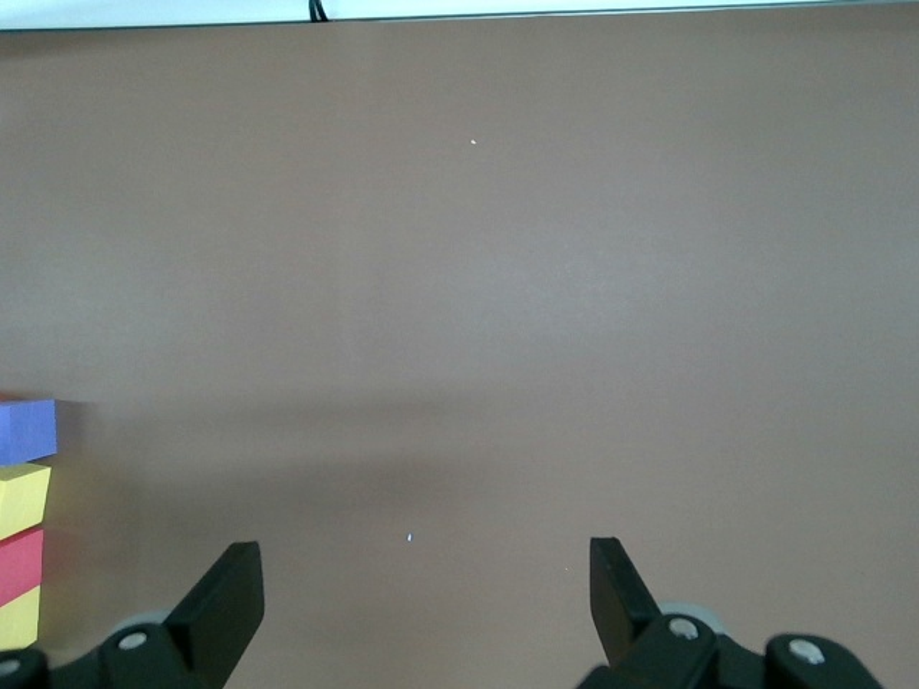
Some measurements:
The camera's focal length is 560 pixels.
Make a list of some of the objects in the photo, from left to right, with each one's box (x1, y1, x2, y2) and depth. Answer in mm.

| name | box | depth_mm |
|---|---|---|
| yellow block | [0, 464, 52, 540] | 572 |
| blue block | [0, 400, 57, 467] | 566 |

